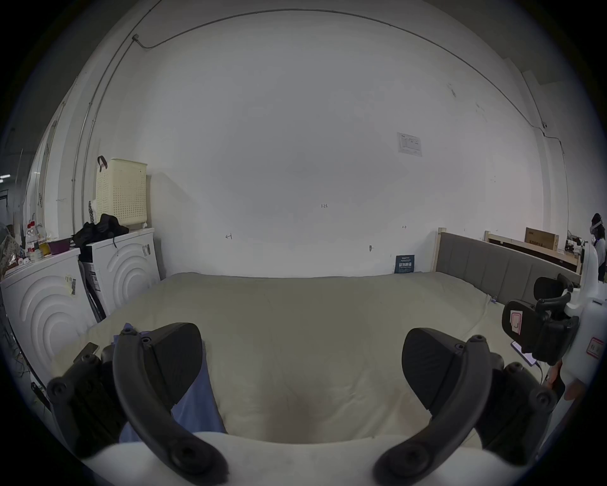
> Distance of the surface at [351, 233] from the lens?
Approx. 119.6 centimetres.
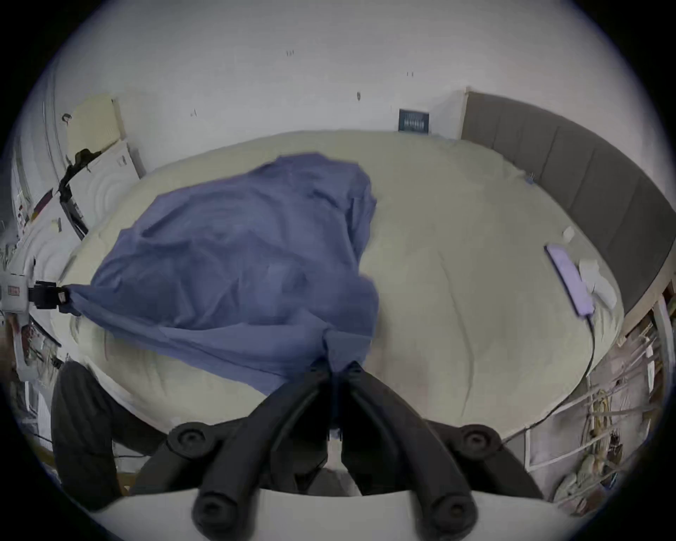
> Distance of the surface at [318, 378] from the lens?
Approx. 8.4 centimetres.
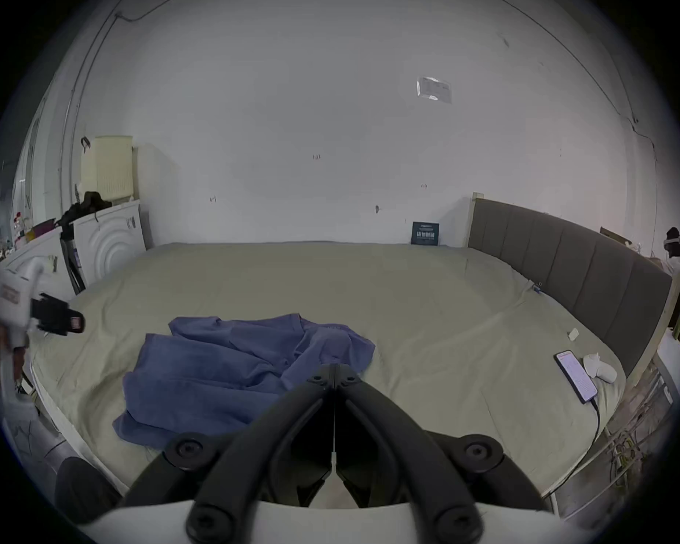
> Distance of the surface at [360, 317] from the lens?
Approx. 48.7 centimetres.
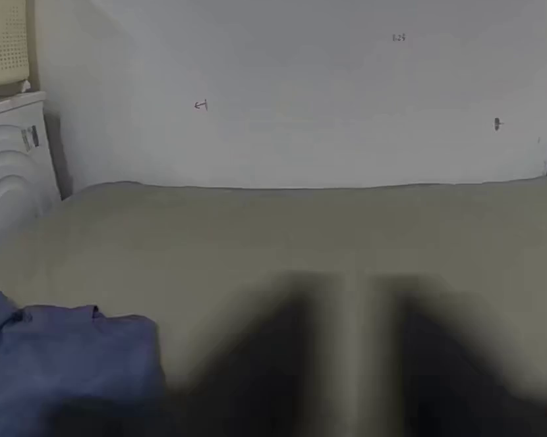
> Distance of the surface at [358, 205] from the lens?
Approx. 104.8 centimetres.
